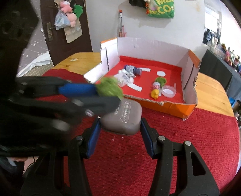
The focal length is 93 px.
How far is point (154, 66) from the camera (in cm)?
32.3
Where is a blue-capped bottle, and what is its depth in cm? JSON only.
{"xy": [133, 70], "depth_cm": 28.3}
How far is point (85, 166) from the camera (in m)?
0.122
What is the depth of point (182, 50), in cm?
23.0
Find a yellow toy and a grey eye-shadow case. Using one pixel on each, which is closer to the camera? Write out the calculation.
Yellow toy: at (155, 93), depth ≈ 20.4 cm
Grey eye-shadow case: at (123, 118), depth ≈ 10.2 cm
Comparison: 10.2 < 20.4
Answer: grey eye-shadow case
